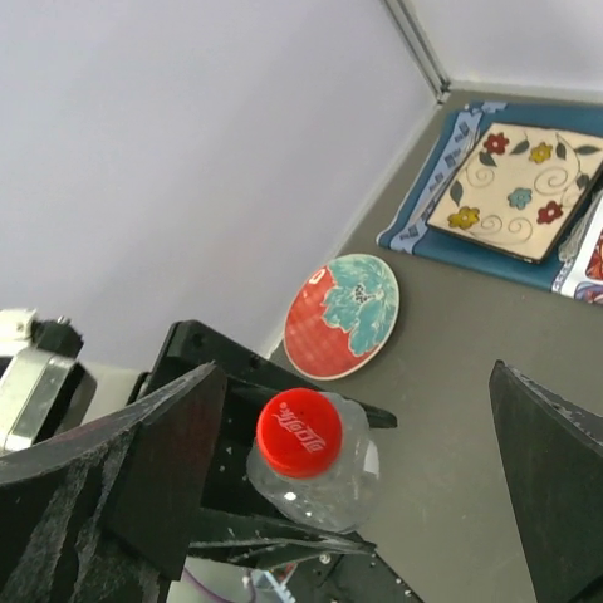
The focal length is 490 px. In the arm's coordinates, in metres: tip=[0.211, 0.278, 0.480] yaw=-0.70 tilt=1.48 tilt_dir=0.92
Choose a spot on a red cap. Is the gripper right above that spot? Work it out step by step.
Red cap: at (298, 423)
Going straight down, the gripper lands at: (599, 551)
Offset right in the image ≈ -0.032 m
Offset up in the image ≈ -0.006 m (as if seen from straight overhead; perspective puts the point's pixel above the landing spot)
Image right, in the arm's axes = (cos(yaw), sin(yaw)) = (cos(-0.70), sin(-0.70)) = (0.765, -0.644)
Image up, in the arm's axes = (-sin(yaw), cos(yaw)) = (0.644, 0.765)
Move = offset right × image right + offset up × image up = -0.032 × (0.765, -0.644) + (-0.006) × (0.644, 0.765) = (-0.028, 0.016) m
Target = tip + move = (0.211, 0.278) + (-0.028, 0.016) = (0.183, 0.294) m
Distance to move = √((-0.028)² + 0.016²) = 0.032 m
Lined up (within 0.02 m)? 0.032 ≥ 0.02, so no
